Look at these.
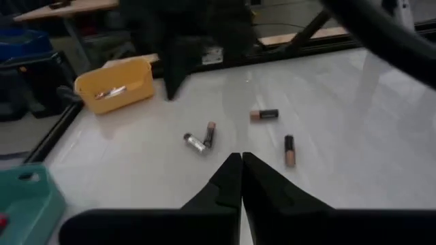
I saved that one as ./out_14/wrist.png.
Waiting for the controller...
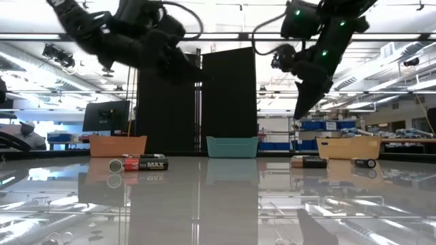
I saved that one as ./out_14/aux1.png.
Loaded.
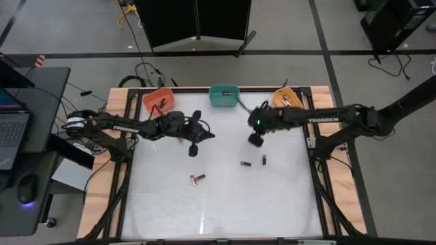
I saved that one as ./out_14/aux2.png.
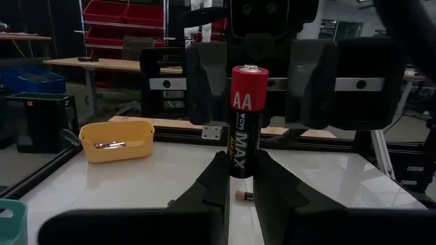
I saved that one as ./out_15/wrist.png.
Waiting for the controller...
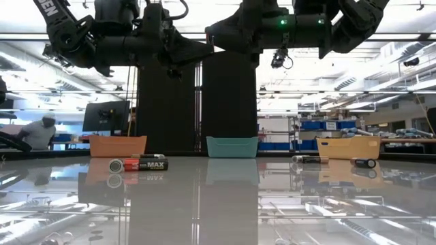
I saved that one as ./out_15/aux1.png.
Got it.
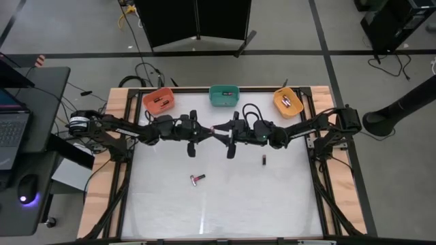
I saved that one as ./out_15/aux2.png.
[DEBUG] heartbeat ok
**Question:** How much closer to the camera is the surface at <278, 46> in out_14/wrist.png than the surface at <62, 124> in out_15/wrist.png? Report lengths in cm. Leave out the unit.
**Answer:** 150.8

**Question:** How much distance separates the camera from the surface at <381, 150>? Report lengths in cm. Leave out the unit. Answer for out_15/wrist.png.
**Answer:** 55.2

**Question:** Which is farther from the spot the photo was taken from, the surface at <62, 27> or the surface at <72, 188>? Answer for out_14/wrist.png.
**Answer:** surface at <62, 27>

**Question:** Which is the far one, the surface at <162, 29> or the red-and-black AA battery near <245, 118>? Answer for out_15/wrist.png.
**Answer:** surface at <162, 29>

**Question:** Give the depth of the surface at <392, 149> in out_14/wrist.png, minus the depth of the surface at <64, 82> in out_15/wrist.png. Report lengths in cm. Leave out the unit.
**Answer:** -262.6

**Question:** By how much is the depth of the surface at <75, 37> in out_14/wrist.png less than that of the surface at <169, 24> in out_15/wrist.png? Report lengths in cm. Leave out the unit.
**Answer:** 47.7

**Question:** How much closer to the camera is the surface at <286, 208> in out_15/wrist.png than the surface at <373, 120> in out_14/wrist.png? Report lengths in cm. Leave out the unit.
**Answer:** 28.6

